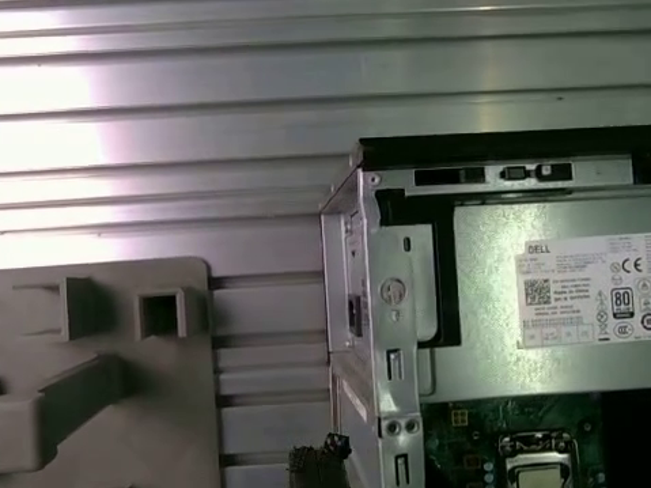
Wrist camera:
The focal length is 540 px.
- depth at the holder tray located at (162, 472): 342 mm
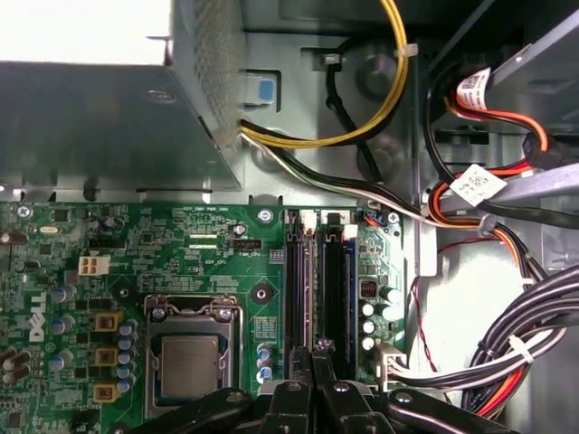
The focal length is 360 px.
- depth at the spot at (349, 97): 220 mm
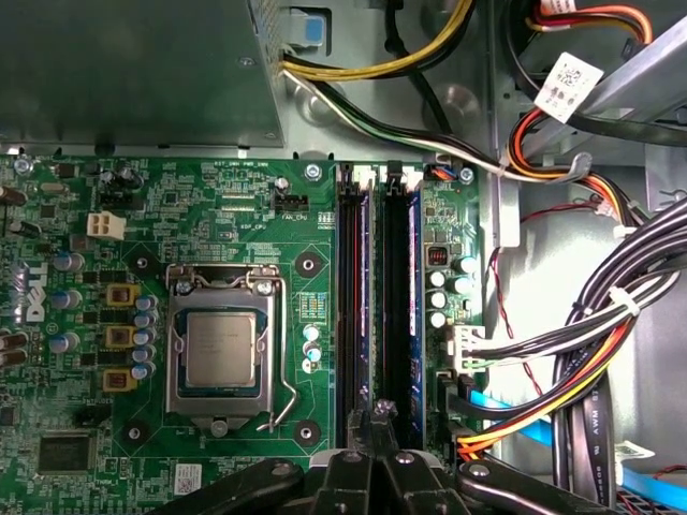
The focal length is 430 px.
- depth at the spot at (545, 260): 216 mm
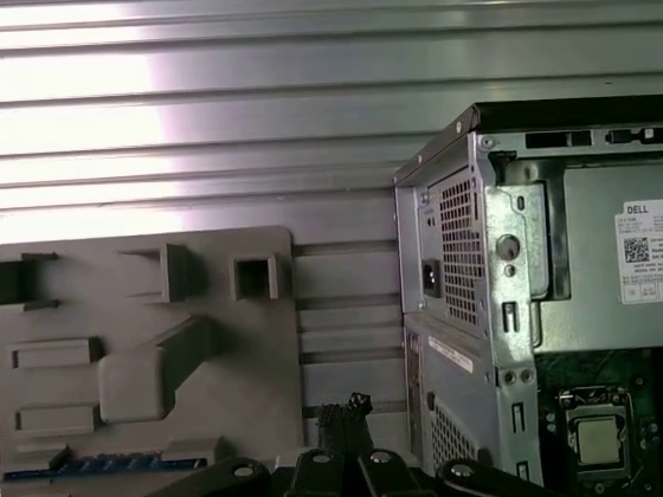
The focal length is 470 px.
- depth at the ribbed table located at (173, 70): 343 mm
